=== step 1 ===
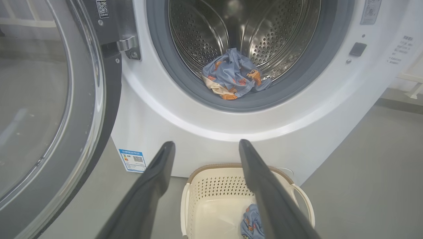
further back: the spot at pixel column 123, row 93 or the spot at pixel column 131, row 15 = spot at pixel column 123, row 93
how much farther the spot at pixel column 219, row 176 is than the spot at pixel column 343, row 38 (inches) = 7.6
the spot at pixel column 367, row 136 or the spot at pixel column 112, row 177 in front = spot at pixel column 112, row 177
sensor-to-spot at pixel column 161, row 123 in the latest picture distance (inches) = 14.3
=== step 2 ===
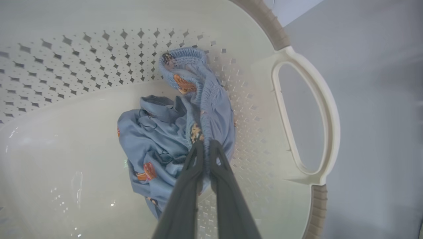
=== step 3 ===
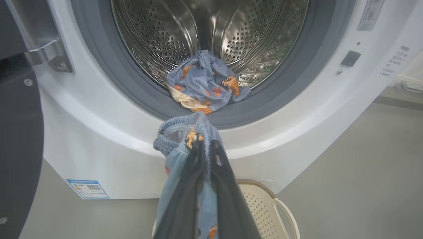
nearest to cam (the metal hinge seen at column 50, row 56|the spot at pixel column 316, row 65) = metal hinge seen at column 50, row 56
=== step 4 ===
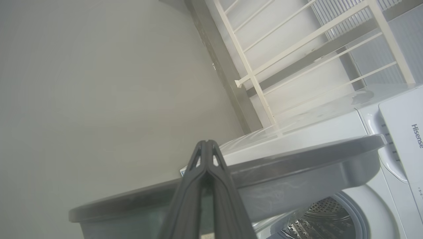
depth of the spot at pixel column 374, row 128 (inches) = 12.3
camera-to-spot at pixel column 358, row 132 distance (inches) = 12.8
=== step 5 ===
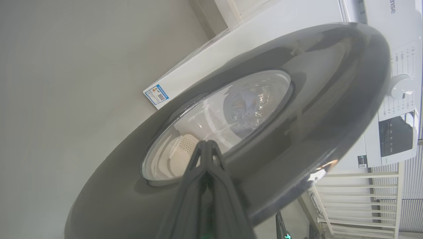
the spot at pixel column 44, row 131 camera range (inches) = 17.3
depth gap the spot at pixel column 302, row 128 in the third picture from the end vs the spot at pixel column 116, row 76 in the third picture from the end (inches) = 4.2
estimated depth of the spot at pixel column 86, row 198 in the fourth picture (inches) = 18.9
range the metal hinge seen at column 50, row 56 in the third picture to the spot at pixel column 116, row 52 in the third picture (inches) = 2.5
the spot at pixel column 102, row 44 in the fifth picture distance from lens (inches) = 23.8
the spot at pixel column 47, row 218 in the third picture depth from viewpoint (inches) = 14.7
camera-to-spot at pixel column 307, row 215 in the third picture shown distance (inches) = 19.0
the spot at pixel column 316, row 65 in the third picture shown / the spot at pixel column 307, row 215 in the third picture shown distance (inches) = 18.9
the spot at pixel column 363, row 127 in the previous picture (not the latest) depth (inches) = 12.7
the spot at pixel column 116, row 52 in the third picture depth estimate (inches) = 7.5
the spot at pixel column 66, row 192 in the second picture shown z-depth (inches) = 7.1
